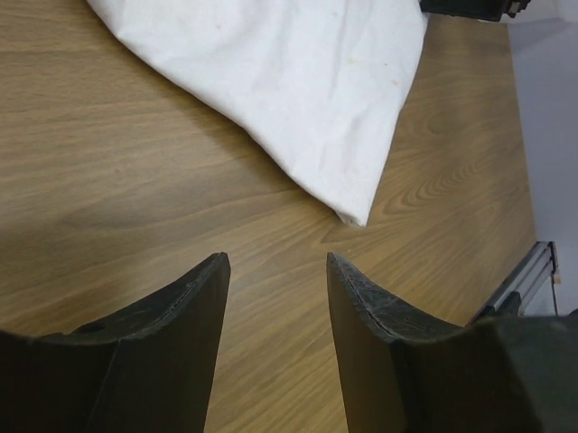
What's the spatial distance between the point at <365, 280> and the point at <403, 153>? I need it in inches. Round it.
approximately 11 in
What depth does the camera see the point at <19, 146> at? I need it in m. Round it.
approximately 0.16 m
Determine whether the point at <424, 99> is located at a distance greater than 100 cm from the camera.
no
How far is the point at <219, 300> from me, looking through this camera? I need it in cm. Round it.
approximately 13 cm
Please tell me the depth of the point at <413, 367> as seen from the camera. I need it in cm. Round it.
approximately 5 cm
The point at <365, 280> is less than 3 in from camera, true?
no
